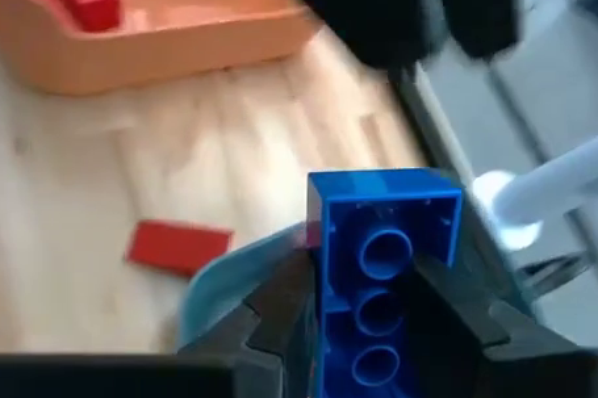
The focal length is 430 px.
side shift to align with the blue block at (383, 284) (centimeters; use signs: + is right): 0.7
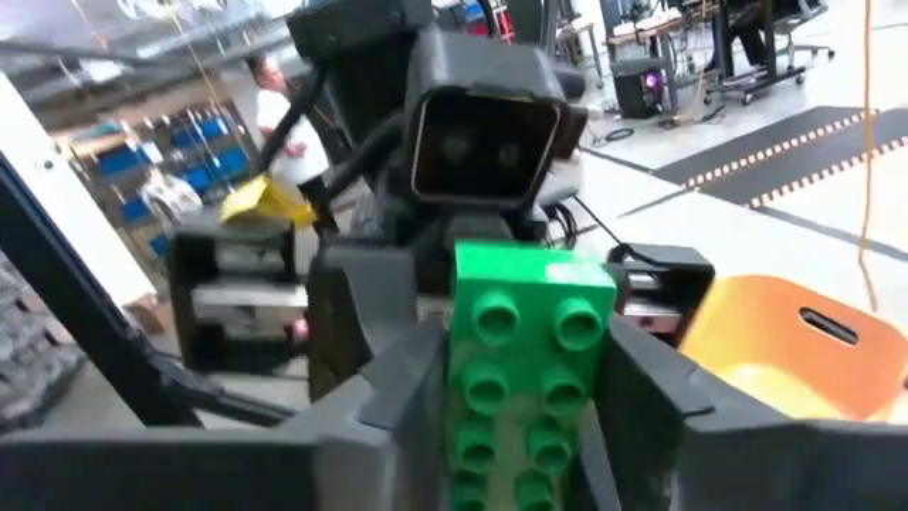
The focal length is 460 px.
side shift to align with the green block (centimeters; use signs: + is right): 0.3
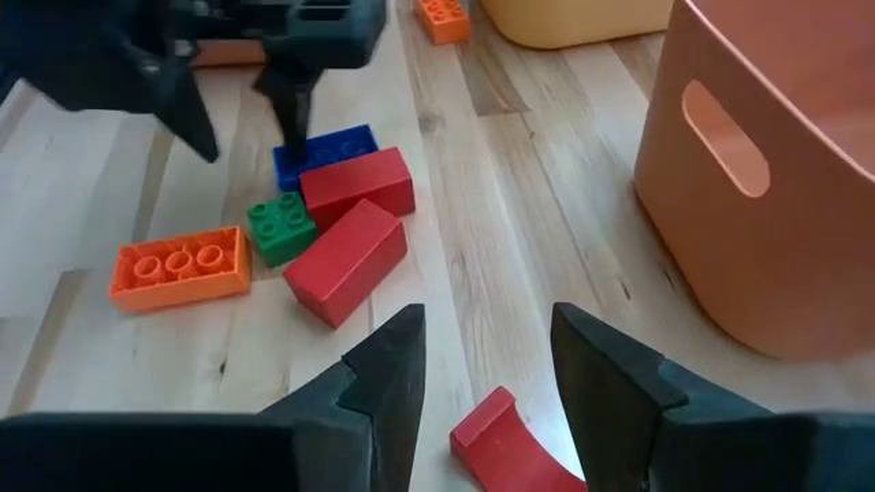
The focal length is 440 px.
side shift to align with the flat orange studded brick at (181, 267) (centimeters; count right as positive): -15.1
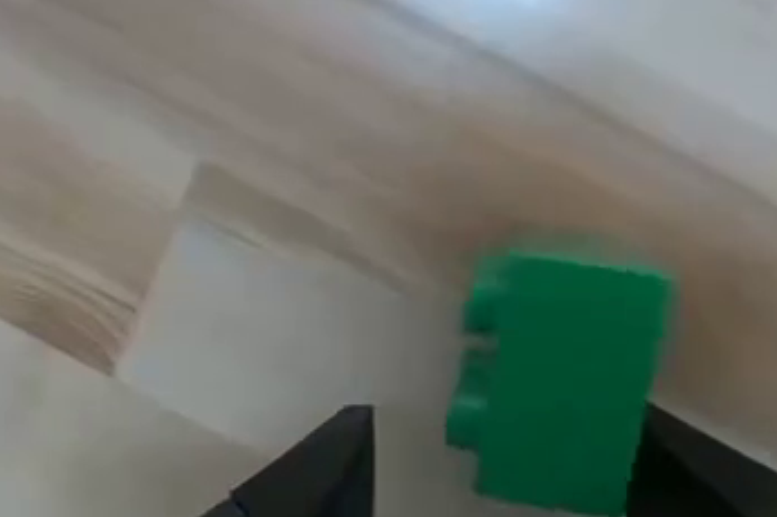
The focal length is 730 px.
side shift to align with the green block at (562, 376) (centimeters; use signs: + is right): 0.6
